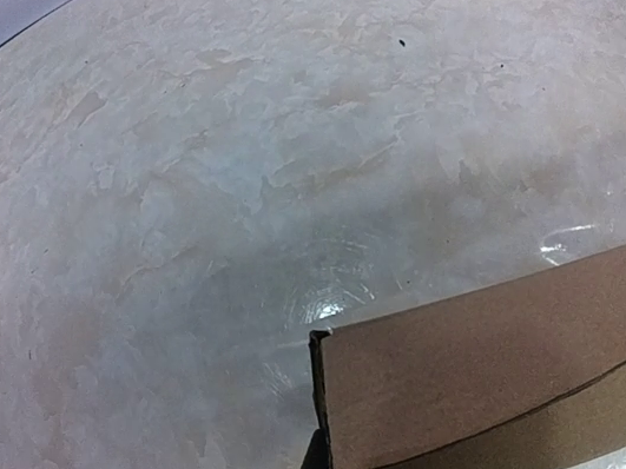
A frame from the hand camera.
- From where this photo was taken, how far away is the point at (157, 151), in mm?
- approximately 257 millimetres
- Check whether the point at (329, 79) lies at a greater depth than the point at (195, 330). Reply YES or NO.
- YES
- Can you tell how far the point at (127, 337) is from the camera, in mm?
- approximately 220 millimetres
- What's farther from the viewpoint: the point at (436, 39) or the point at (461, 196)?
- the point at (436, 39)
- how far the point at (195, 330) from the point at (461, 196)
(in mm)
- approximately 159 millimetres
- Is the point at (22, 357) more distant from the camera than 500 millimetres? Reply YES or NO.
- NO
